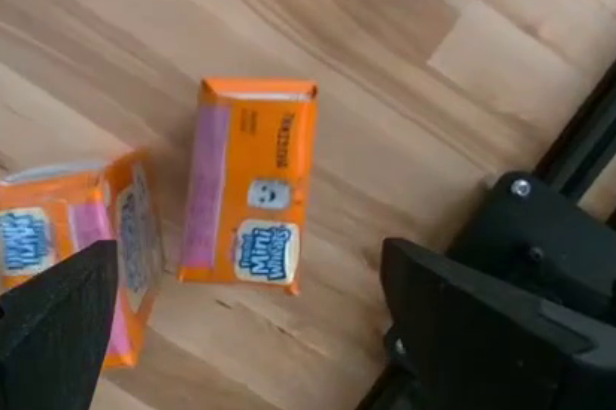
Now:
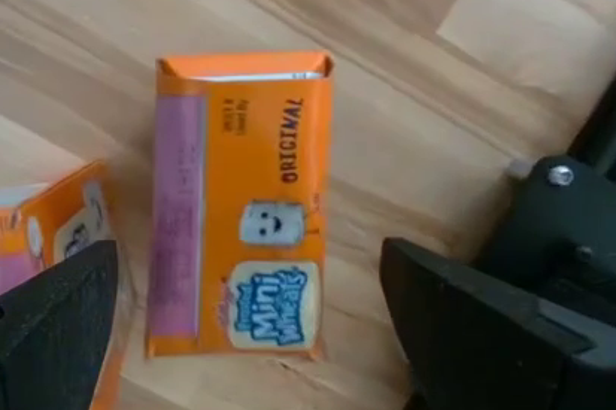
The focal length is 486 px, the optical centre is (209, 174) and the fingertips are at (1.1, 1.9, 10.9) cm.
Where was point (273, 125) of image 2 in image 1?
[274, 129]
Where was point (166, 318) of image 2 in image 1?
[193, 255]
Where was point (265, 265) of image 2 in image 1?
[262, 222]
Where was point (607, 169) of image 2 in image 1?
[562, 187]
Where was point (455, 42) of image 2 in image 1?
[443, 72]
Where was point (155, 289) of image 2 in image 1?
[189, 234]
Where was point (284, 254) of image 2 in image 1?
[275, 216]
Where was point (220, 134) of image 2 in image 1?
[237, 133]
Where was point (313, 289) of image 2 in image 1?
[294, 243]
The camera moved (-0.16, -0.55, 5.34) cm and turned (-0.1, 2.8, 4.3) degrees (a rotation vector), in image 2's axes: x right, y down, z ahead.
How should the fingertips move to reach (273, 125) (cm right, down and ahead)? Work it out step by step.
Match in image 1: (274, 129)
Lens distortion: small
Corrected for the turn = (274, 129) rotated by (0.1, -2.8, -4.3) degrees = (246, 125)
Parallax in x = 246 - 273 = -27 px
Pixels from centre = 246 - 209 = 37 px
Depth = (focal length × move right - pixels from centre × move ahead) / parallax = (486 × (-0.16) - 37 × 5.34) / (-27) = (-77.76 - 197.58) / (-27) = -275.34 / (-27) = 10.2 cm
Right of the camera = (x - centre x) × depth / focal length = (273 - 209) × 10.2 / 486 = 1.3 cm
Down from the camera = (y - centre y) × depth / focal length = (125 - 174) × 10.2 / 486 = -1.0 cm
From the fingertips = (right, down, depth) - fingertips = (1.3, -1.0, 10.2) - (1.1, 1.9, 10.9) = (0.2, -2.9, -0.7) cm
Between the fingers? no
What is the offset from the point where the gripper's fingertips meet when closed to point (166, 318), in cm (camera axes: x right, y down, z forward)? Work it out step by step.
Match in image 1: (193, 255)
Lens distortion: small
Corrected for the turn = (193, 255) rotated by (0.1, -2.8, -4.3) degrees = (175, 256)
Parallax in y = 256 - 318 = -62 px
Pixels from centre = 256 - 174 = 82 px
Depth = (focal length × move down - pixels from centre × move ahead) / parallax = (486 × (-0.55) - 82 × 5.34) / (-62) = (-267.3 - 437.88) / (-62) = -705.18 / (-62) = 11.4 cm
Right of the camera = (x - centre x) × depth / focal length = (166 - 209) × 11.4 / 486 = -1.0 cm
Down from the camera = (y - centre y) × depth / focal length = (318 - 174) × 11.4 / 486 = 3.4 cm
From the fingertips = (right, down, depth) - fingertips = (-1.0, 3.4, 11.4) - (1.1, 1.9, 10.9) = (-2.1, 1.5, 0.5) cm
Between the fingers? maybe
